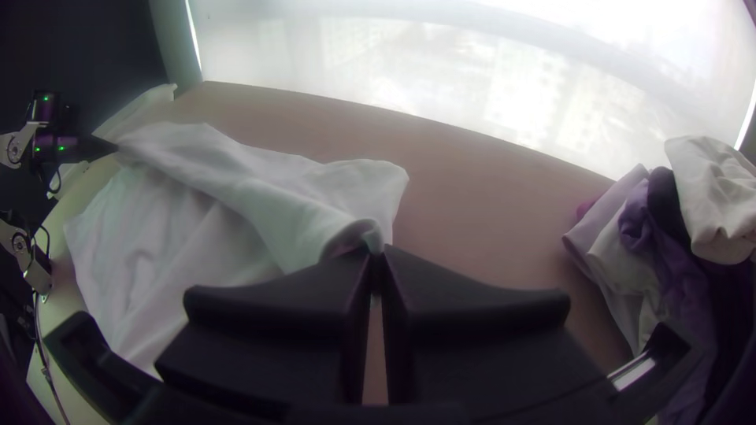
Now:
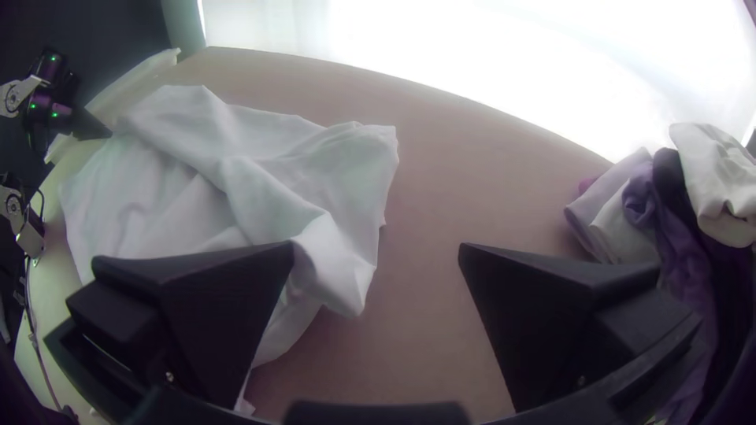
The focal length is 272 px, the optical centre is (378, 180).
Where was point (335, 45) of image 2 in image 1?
[331, 77]
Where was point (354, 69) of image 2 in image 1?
[351, 104]
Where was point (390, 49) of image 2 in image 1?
[385, 79]
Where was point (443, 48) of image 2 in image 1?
[437, 76]
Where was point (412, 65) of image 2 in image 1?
[407, 95]
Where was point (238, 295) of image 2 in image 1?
on the gripper
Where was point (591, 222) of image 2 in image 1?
[587, 250]
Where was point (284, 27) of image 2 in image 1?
[279, 60]
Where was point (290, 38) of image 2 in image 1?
[286, 71]
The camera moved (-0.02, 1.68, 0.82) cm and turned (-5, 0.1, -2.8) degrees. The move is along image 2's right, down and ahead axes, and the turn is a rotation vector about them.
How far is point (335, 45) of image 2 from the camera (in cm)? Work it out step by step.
In image 1: (331, 77)
Lens distortion: too large to triangulate
Depth ≈ 66.6 cm
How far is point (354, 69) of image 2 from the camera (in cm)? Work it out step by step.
In image 1: (351, 104)
Lens distortion: small
With the camera's turn undone = (351, 104) rotated by (5, -0.1, 2.8) degrees = (354, 76)
Parallax in y = 76 − 69 = 7 px, too small to triangulate
Depth ≈ 46.5 cm
